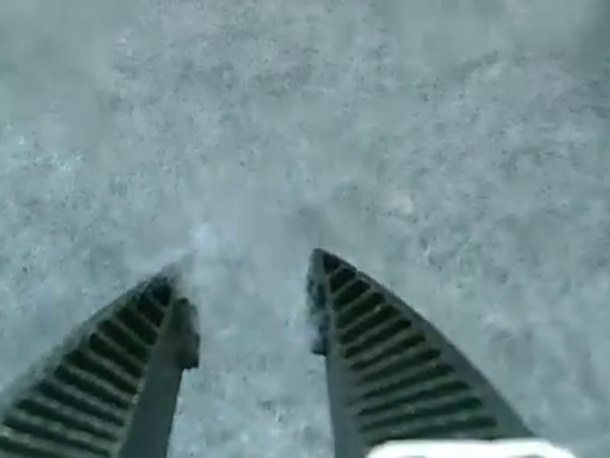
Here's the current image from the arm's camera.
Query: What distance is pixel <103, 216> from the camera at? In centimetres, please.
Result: 18.7 cm
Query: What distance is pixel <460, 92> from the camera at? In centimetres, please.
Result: 19.6 cm
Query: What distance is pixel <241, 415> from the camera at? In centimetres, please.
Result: 16.6 cm
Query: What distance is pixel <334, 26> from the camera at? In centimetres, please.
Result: 20.7 cm
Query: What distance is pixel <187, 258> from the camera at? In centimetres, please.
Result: 18.1 cm
